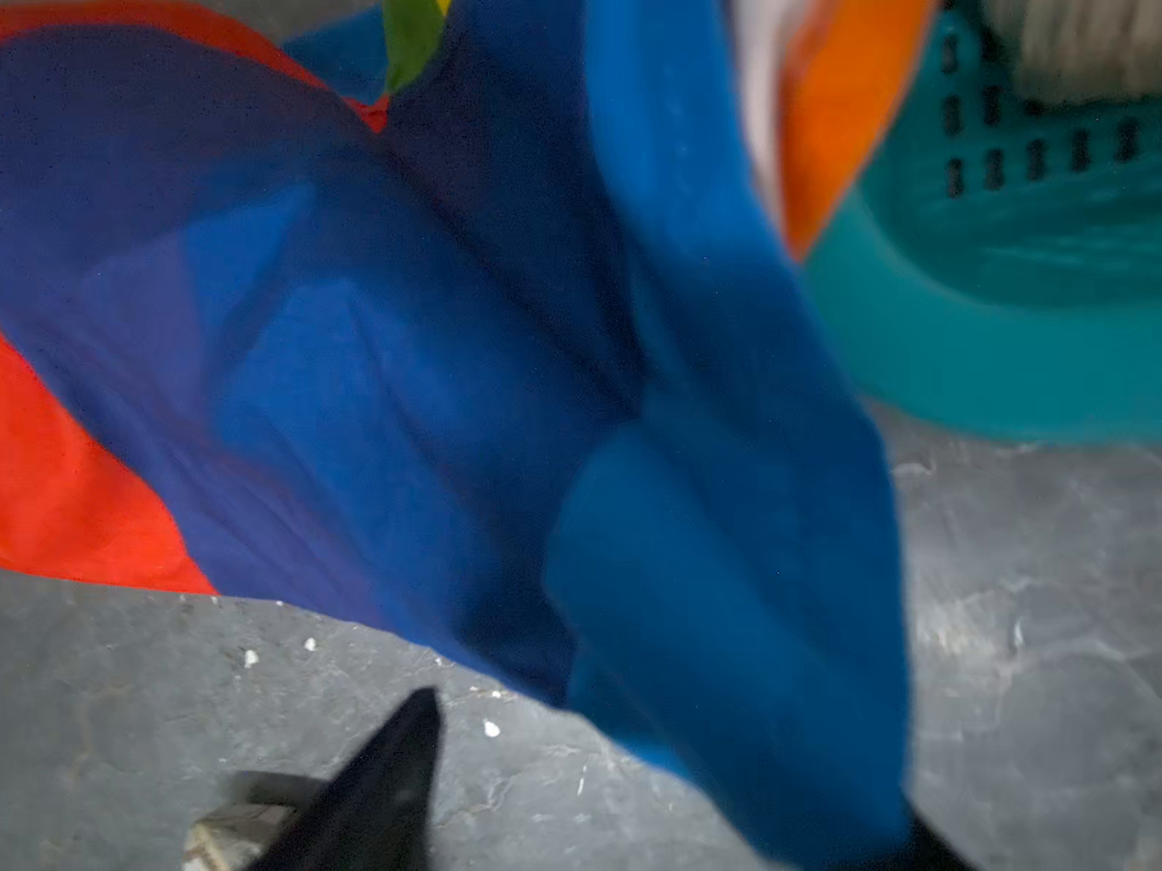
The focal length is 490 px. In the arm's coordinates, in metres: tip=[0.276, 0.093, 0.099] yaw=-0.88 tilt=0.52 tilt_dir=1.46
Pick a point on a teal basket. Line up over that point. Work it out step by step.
Teal basket: at (1055, 213)
Where the gripper would land: (701, 558)
Offset right in the image ≈ 0.092 m
Offset up in the image ≈ 0.100 m
Image right, in the arm's axes = (cos(yaw), sin(yaw)) = (cos(-0.88), sin(-0.88)) = (0.637, -0.771)
Image up, in the arm's axes = (-sin(yaw), cos(yaw)) = (0.771, 0.637)
Move = offset right * image right + offset up * image up = 0.092 * (0.637, -0.771) + 0.100 * (0.771, 0.637) = (0.136, -0.007) m
New position = tip + move = (0.276, 0.093) + (0.136, -0.007) = (0.412, 0.086) m
Distance to move = sqrt(0.136^2 + (-0.007)^2) = 0.136 m
Lined up before the move (within 0.02 m)? 0.136 >= 0.02, so no
